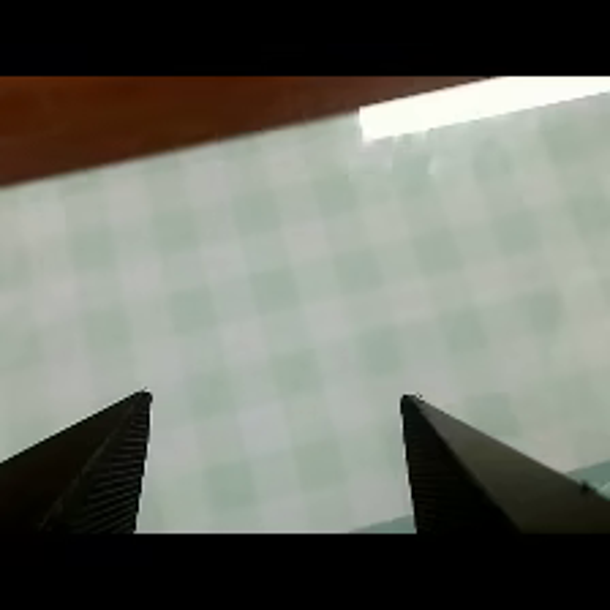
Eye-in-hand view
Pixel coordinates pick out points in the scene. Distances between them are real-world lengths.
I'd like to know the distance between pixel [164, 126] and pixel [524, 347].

40.6 centimetres.

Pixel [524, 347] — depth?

58.4 centimetres.

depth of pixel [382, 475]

55.2 centimetres.

